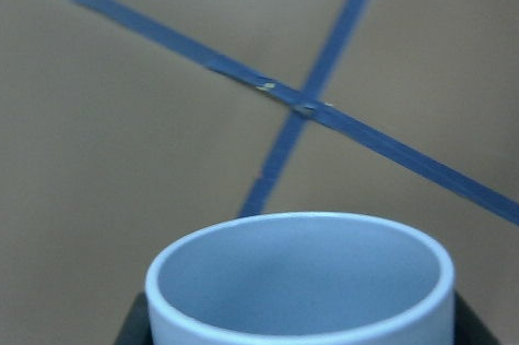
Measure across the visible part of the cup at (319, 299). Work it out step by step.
True span ≈ 8.0 cm
Edge pixels: (148, 299), (452, 299)
Apparent span = 452 - 148 = 304 px
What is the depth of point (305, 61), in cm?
25.1
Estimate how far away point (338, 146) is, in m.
0.249
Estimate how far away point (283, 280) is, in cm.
17.5
